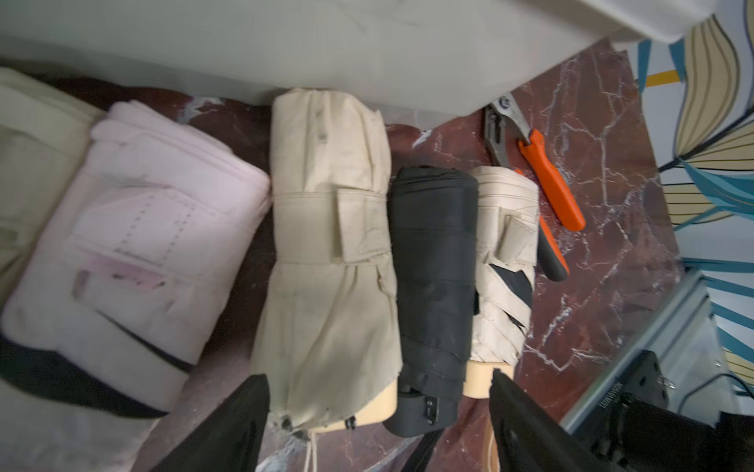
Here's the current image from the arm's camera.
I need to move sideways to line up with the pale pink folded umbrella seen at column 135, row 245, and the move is 0.091 meters to the left.
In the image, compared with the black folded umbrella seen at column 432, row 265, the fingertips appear lower.
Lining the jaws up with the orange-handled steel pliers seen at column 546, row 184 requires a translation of 0.173 meters to the right and 0.009 meters up.
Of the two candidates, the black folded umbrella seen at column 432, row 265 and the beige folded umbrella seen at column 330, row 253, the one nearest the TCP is the beige folded umbrella.
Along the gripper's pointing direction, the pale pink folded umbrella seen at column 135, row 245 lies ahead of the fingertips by 0.025 meters.
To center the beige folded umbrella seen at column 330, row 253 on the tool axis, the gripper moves 0.021 meters to the left and 0.025 meters up.
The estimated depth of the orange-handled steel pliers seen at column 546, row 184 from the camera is 0.269 meters.
